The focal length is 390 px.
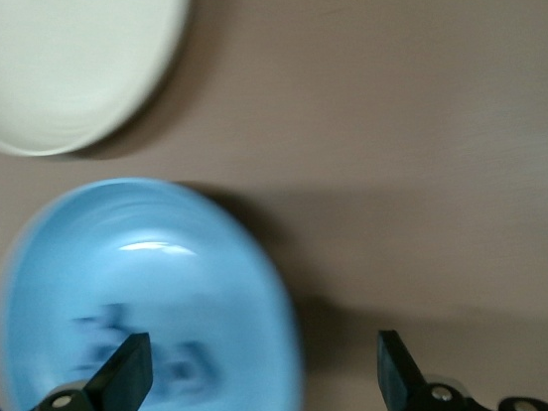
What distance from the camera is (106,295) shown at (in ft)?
0.84

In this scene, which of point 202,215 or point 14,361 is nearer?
point 202,215

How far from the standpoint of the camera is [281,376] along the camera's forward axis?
0.21 metres

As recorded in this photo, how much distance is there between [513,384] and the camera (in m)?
0.18

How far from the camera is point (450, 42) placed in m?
0.18

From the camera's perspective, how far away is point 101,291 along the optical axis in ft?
0.84

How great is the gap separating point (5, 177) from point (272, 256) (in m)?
0.23

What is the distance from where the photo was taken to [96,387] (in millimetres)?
117

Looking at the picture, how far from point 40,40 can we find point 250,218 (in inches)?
8.34

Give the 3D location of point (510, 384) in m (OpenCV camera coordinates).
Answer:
(0.111, 0.084, 0.176)

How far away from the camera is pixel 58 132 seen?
0.26 metres

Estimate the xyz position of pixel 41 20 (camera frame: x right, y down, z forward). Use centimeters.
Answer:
(-17.1, -13.6, 28.4)

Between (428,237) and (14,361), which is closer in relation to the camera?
(428,237)

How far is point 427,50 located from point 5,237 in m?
0.33

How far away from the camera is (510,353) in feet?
0.58

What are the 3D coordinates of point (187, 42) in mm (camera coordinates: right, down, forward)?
(-55, -103, 241)

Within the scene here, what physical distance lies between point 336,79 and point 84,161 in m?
0.18

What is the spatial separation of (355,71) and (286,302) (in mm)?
132

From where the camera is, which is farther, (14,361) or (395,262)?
(14,361)

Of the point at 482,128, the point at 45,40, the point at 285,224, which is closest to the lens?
the point at 482,128

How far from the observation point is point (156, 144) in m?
0.25

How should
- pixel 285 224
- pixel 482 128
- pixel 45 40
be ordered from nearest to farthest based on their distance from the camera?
pixel 482 128, pixel 285 224, pixel 45 40

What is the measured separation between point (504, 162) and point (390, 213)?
59 millimetres
